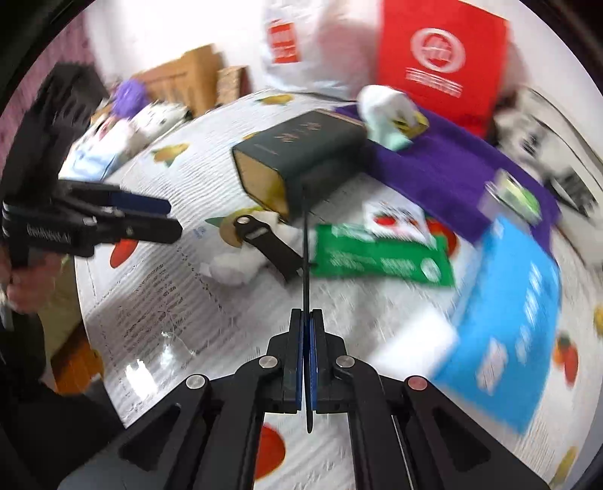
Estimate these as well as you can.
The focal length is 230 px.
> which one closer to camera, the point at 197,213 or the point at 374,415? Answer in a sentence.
Weighing the point at 197,213 against the point at 374,415 for camera distance, the nearer is the point at 374,415.
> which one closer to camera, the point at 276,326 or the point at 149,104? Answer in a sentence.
Weighing the point at 276,326 against the point at 149,104 for camera distance, the nearer is the point at 276,326.
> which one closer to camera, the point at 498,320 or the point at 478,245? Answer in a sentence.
Weighing the point at 498,320 against the point at 478,245 for camera distance, the nearer is the point at 498,320.
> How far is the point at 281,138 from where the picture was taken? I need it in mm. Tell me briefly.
The depth of the point at 281,138 is 191mm.
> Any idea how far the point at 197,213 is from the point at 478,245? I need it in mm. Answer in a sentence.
Measured in 3D, the distance from the point at 197,213 to the point at 478,245 is 291mm.
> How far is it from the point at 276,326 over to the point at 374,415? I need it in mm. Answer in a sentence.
A straight line from the point at 276,326 to the point at 374,415 would be 119mm long.
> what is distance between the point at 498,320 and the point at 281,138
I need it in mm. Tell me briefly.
The point at 498,320 and the point at 281,138 are 219mm apart.
